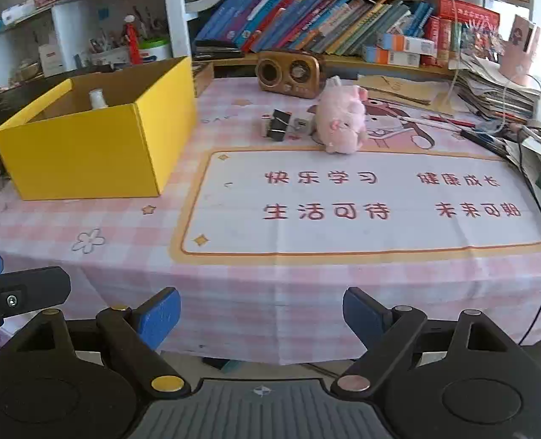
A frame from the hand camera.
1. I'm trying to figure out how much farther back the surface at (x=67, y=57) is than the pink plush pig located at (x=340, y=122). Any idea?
13.8 inches behind.
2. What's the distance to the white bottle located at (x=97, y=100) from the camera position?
13.3 inches from the camera.
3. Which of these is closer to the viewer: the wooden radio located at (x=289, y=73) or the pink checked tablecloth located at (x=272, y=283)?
The pink checked tablecloth, I think.
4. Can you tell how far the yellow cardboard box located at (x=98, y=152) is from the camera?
It's 12.4 inches away.
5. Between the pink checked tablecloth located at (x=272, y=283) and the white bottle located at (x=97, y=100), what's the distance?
It comes to 12.2 inches.
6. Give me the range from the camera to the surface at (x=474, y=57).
I'd say 23.7 inches.
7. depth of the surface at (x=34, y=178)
I'd say 13.3 inches.
